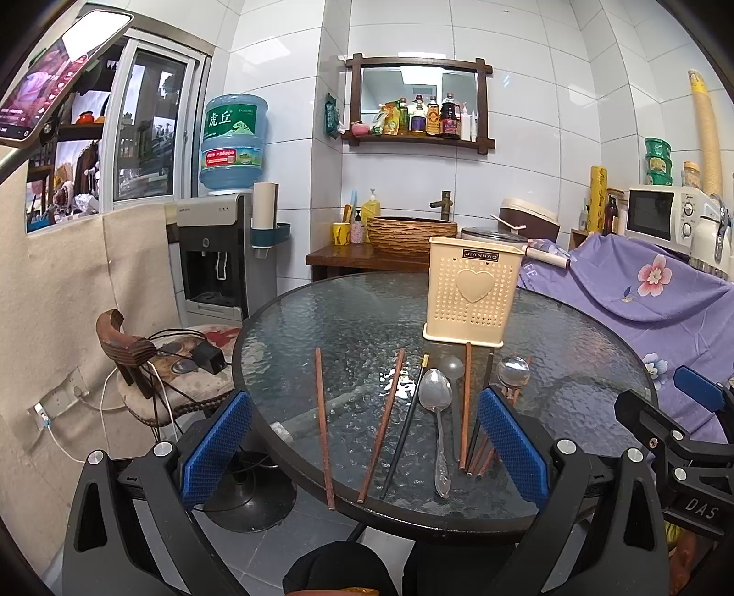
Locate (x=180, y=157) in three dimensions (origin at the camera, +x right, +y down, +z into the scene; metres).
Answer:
(-0.781, -0.633, 0.861)

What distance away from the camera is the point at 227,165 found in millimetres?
830

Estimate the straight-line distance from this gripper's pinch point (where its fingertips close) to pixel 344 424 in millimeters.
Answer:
160

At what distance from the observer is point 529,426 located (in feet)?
0.25

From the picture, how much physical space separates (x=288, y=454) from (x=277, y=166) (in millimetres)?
1128

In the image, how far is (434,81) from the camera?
1098 millimetres

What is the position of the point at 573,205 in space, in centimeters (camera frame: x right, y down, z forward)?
(113.2, -56.6, 116.5)

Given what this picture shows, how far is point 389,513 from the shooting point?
0.550 ft

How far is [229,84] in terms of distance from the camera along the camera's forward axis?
0.91 m

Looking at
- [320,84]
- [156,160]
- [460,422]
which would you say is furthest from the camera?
[320,84]

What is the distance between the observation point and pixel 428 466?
21.5cm

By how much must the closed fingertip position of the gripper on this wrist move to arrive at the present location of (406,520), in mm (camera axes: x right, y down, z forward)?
(29, 119, 31)

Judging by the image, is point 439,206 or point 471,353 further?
point 439,206

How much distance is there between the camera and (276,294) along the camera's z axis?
4.038 ft

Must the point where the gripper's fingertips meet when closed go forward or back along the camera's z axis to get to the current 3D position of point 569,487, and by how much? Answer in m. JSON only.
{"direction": "back", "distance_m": 0.083}

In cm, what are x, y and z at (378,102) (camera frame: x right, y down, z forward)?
(5.9, -110.0, 120.5)

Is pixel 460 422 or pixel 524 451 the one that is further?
pixel 460 422

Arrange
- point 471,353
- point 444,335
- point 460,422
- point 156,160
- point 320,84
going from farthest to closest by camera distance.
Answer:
point 320,84
point 156,160
point 444,335
point 471,353
point 460,422

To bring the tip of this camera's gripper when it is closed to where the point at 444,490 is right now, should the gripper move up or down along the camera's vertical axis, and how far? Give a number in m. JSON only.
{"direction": "down", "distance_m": 0.113}

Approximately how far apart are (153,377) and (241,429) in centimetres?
50.5

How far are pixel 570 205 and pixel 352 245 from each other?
48.00 inches

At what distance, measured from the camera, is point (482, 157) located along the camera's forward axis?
1.20 m

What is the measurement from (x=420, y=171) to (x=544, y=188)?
685 millimetres

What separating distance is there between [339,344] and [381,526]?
0.28 metres

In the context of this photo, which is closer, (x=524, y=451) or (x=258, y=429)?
(x=524, y=451)

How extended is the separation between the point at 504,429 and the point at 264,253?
1.00 metres

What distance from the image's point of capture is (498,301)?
0.39 metres
